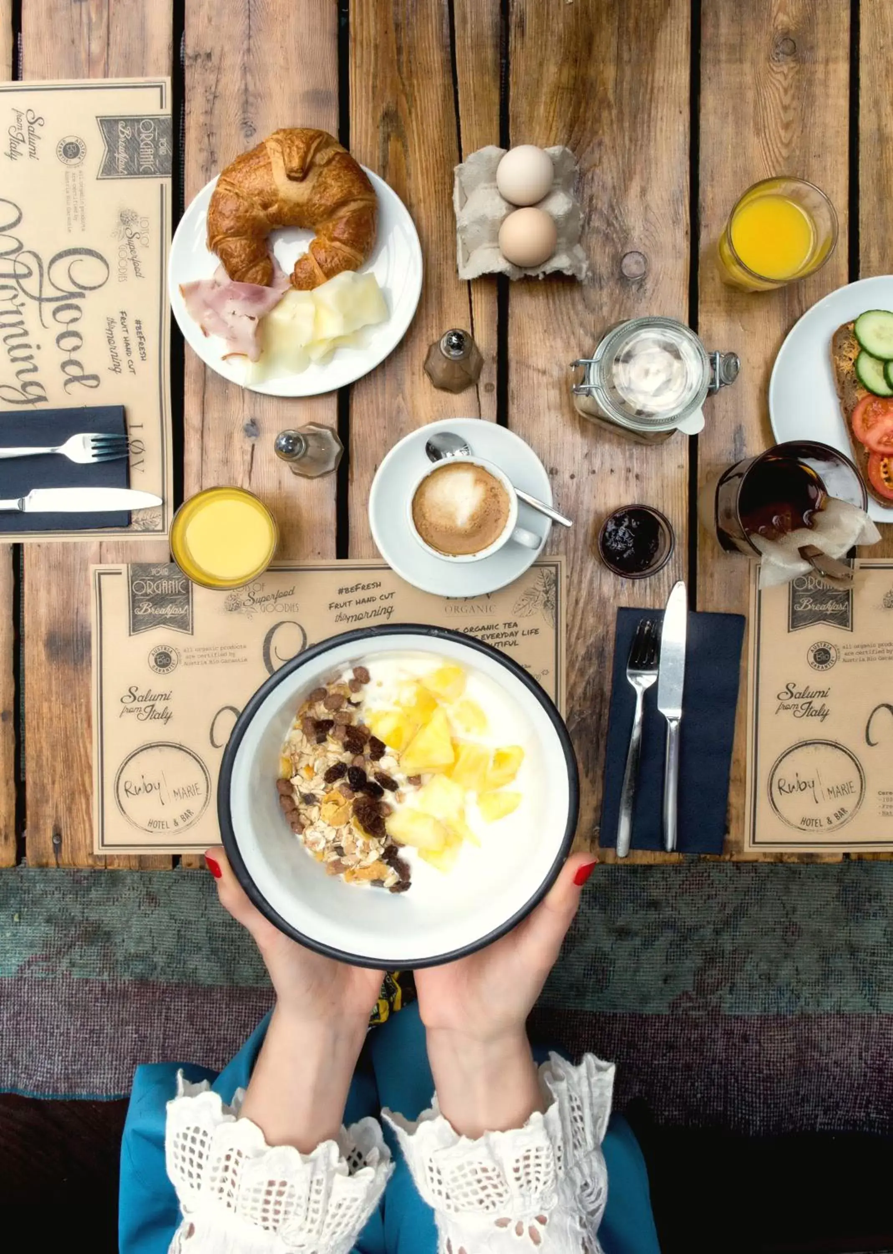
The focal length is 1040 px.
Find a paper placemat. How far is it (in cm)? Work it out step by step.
Pixel: (233, 651)
Edge pixels: (94, 726), (560, 561)
Span in the image = √((560 - 94)² + (726 - 561)²) = 494 px
Actual span ≈ 40.9 cm
Depth = focal length × actual span / span in the image = 1040 × 40.9 / 494 = 86.1 cm
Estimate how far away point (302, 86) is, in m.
0.85
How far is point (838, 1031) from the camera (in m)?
1.04
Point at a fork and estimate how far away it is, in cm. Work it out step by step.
Pixel: (632, 754)
Edge pixels: (620, 857), (648, 618)
Span in the image = √((648 - 620)² + (857 - 618)²) = 241 px
Actual span ≈ 19.5 cm
Depth = focal length × actual span / span in the image = 1040 × 19.5 / 241 = 84.1 cm
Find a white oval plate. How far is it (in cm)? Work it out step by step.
Pixel: (286, 250)
Edge pixels: (171, 300), (421, 290)
Span in the image = √((421 - 171)² + (300 - 290)²) = 250 px
Actual span ≈ 20.2 cm
Depth = focal length × actual span / span in the image = 1040 × 20.2 / 250 = 84.0 cm
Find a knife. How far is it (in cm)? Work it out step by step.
Pixel: (673, 700)
Edge pixels: (668, 850), (680, 579)
Span in the image = √((680 - 668)² + (850 - 579)²) = 271 px
Actual span ≈ 21.9 cm
Depth = focal length × actual span / span in the image = 1040 × 21.9 / 271 = 84.0 cm
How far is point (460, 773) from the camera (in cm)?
75.0
